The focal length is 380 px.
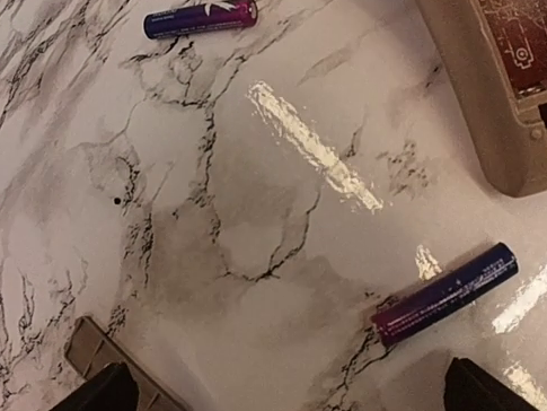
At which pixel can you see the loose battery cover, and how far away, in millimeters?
[157,410], 118 millimeters

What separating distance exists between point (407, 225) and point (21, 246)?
159 mm

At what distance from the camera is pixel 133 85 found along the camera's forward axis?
0.136m

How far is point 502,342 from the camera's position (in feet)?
0.302

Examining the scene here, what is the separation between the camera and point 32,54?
16.1 centimetres

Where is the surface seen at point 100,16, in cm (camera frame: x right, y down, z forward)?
(-8.0, -8.6, 14.8)

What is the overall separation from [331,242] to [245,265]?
1.08 inches

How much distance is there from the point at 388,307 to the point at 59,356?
0.133 meters

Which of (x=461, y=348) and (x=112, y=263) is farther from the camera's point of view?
(x=112, y=263)

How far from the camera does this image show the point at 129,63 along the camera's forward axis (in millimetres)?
138

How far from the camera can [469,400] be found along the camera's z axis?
0.252 feet

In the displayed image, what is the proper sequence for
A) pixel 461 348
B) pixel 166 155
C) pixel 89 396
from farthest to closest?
pixel 166 155 > pixel 461 348 > pixel 89 396

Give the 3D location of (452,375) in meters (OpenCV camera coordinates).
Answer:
(0.048, 0.047, 0.089)

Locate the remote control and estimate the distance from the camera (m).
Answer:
(514,36), 0.072 m

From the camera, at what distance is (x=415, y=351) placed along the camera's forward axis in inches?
3.91

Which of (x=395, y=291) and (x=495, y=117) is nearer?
(x=495, y=117)

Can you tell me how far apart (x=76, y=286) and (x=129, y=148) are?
0.059 meters

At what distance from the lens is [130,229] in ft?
0.426

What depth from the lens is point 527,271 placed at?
9.2cm
